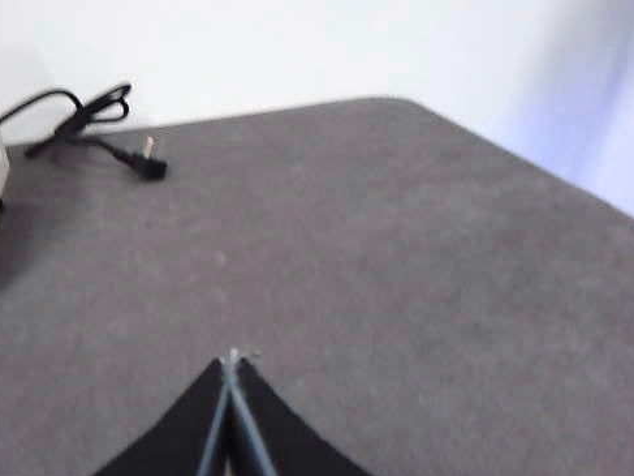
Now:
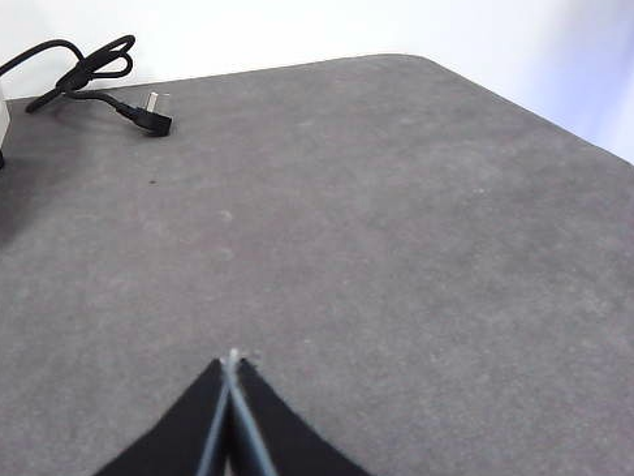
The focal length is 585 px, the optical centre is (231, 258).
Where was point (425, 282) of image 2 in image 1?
[413, 323]
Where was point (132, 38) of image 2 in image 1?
[128, 86]
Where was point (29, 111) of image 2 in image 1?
[28, 156]
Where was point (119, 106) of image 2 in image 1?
[116, 151]
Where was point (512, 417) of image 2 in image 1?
[499, 458]
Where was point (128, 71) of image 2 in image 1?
[124, 116]
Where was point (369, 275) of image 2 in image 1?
[359, 317]
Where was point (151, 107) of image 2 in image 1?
[147, 152]
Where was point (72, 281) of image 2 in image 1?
[69, 325]
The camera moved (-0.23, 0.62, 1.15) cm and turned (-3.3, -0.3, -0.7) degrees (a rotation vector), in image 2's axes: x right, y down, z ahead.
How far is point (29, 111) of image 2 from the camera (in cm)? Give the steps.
Same point in image 1: (28, 156)
Lens distortion: small
Corrected for the turn = (28, 156) rotated by (3.3, 0.3, 0.7) degrees = (31, 119)
Disparity in y = 119 - 111 = 8 px, too small to triangulate
Depth by eye: about 65.8 cm
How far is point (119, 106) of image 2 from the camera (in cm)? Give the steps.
Same point in image 1: (116, 151)
Lens distortion: small
Corrected for the turn = (116, 151) rotated by (3.3, 0.3, 0.7) degrees = (119, 114)
Disparity in y = 114 - 106 = 8 px, too small to triangulate
Depth by eye: about 57.1 cm
